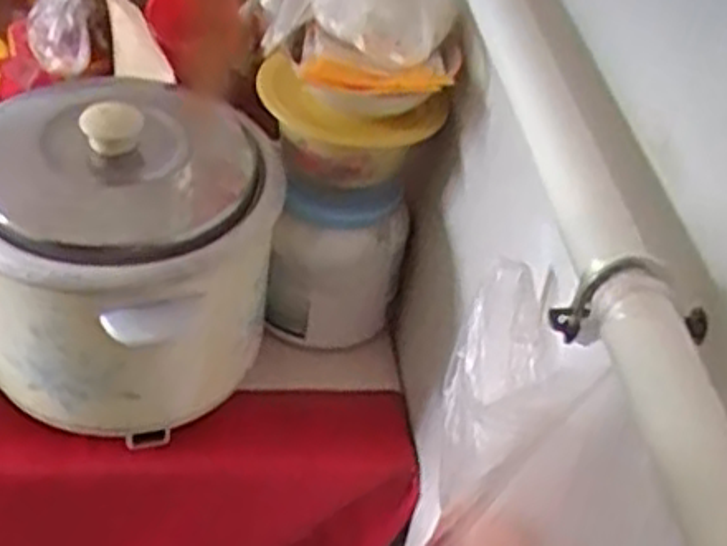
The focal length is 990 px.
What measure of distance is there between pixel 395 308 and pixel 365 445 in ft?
0.391

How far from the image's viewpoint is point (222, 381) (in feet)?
2.448

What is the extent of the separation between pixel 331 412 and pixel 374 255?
0.145m

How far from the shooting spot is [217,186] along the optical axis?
2.399 ft

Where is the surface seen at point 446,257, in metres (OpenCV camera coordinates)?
(0.062, -0.012, 0.734)

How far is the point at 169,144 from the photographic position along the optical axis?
69.4cm

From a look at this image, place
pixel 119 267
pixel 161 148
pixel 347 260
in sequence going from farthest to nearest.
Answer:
pixel 347 260 → pixel 161 148 → pixel 119 267

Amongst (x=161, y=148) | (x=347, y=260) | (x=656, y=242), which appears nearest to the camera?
(x=656, y=242)

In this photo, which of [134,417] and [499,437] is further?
[134,417]

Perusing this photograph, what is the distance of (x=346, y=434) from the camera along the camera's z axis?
0.817 metres

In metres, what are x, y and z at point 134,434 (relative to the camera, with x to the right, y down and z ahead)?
(-0.173, 0.122, 0.747)

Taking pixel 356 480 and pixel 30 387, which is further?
pixel 356 480

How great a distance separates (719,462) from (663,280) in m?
0.076

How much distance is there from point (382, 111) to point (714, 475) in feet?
1.278

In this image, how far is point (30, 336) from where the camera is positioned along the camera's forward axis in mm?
684

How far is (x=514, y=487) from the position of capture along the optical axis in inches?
21.36

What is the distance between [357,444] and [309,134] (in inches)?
10.14

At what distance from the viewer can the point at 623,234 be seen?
1.396 ft

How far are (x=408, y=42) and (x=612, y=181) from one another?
25.0 centimetres

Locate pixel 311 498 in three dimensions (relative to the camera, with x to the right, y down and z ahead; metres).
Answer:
(-0.042, 0.184, 0.808)

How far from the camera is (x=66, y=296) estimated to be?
0.636 m

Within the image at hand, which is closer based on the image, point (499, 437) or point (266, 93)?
point (499, 437)

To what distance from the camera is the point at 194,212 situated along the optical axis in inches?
29.34
